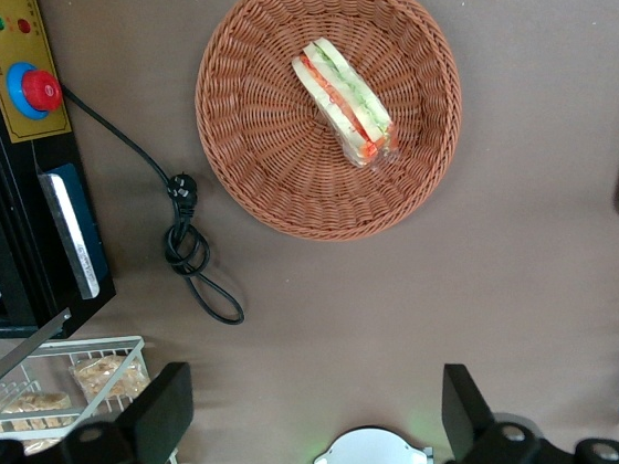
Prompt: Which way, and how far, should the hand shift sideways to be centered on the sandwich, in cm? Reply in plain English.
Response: Close to 0.6 cm right.

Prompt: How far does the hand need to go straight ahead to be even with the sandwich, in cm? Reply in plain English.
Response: 29.3 cm ahead.

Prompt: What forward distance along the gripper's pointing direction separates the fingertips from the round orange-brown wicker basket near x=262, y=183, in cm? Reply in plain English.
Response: Close to 38.1 cm.

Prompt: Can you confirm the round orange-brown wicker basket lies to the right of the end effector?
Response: nope

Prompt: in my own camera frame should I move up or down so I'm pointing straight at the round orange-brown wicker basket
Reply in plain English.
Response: Move up in the image.

